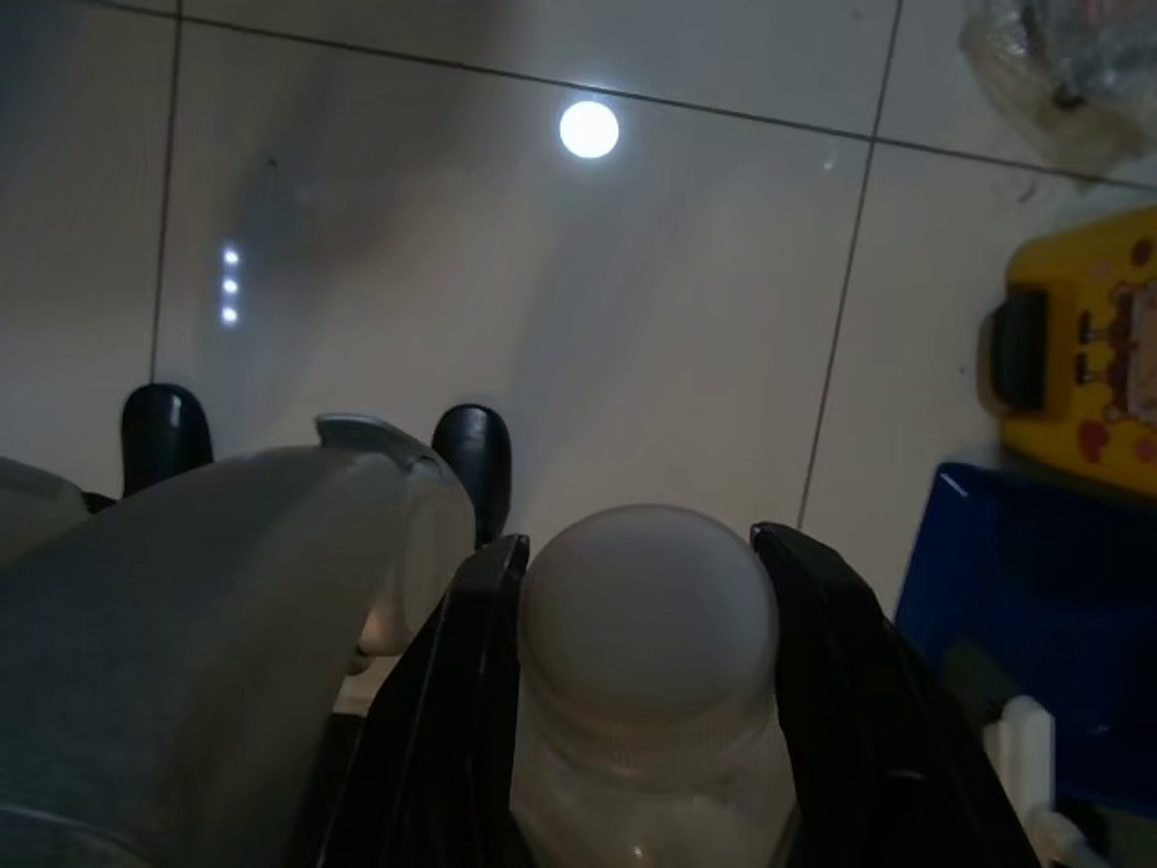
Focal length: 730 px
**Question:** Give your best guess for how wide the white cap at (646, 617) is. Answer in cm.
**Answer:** 3.1

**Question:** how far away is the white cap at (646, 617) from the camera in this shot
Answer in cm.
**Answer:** 8.9

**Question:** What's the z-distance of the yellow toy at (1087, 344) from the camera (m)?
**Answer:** 0.519

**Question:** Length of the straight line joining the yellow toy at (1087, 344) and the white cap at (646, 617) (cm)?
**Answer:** 56.0

